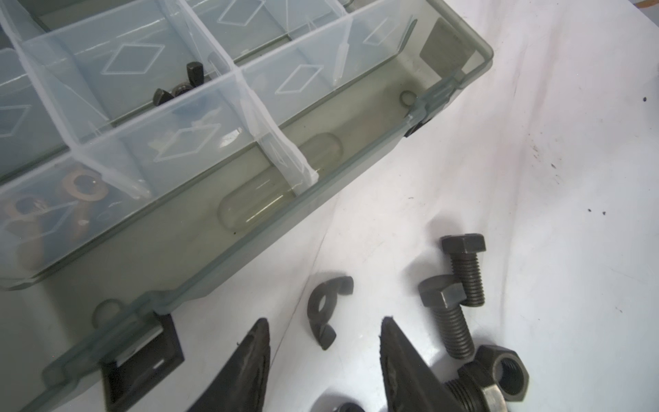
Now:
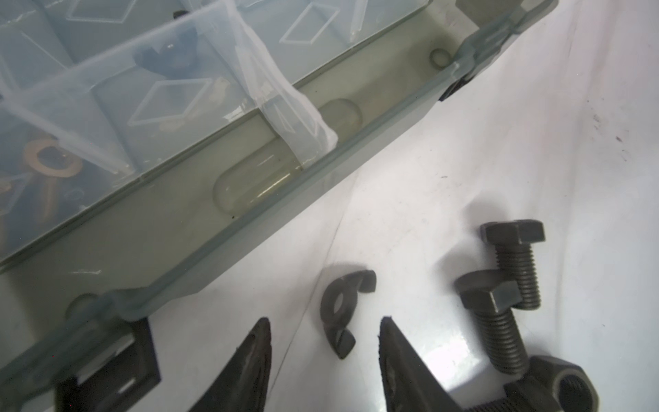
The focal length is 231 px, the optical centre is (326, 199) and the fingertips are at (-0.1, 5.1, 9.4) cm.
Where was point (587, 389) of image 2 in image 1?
[519, 369]
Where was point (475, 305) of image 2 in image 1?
[432, 304]
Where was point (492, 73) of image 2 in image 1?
[451, 112]
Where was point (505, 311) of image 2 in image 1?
[455, 307]
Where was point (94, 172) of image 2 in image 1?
[117, 196]
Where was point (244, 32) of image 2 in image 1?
[249, 92]
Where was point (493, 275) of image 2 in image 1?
[447, 278]
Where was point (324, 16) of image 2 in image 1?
[312, 70]
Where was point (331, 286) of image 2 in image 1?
[316, 290]
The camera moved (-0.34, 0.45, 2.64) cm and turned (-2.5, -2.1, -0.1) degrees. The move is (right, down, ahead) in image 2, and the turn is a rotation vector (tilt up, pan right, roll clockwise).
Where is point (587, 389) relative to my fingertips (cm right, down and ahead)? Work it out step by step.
Match in image 1: (519, 369)
Lens distortion: small
Corrected for the turn = (519, 369) rotated by (2.5, 2.1, 0.1) degrees = (527, 359)
Parallax in x = 527 − 587 = -60 px
Pixels from centre = 527 − 326 = 201 px
Depth = (focal length × move right − pixels from centre × move ahead) / parallax = (231 × (-0.34) − 201 × 2.64) / (-60) = (-78.54 − 530.64) / (-60) = -609.18 / (-60) = 10.2 cm
Right of the camera ≈ 11.5 cm
Down from the camera ≈ 7.9 cm
Offset = (right, down, depth) − fingertips = (11.5, 7.9, 10.2) − (-0.1, 5.1, 9.4) = (11.6, 2.8, 0.8) cm
Is that point where the fingertips would close? no
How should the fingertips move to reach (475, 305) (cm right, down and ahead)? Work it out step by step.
Match in image 1: (432, 304)
Lens distortion: small
Corrected for the turn = (432, 304) rotated by (2.5, 2.1, 0.1) degrees = (440, 294)
Parallax in x = 440 − 475 = -35 px
Pixels from centre = 440 − 326 = 114 px
Depth = (focal length × move right − pixels from centre × move ahead) / parallax = (231 × (-0.34) − 114 × 2.64) / (-35) = (-78.54 − 300.96) / (-35) = -379.5 / (-35) = 10.8 cm
Right of the camera ≈ 6.9 cm
Down from the camera ≈ 4.7 cm
Offset = (right, down, depth) − fingertips = (6.9, 4.7, 10.8) − (-0.1, 5.1, 9.4) = (7.0, -0.4, 1.4) cm
Is that point where the fingertips would close? no
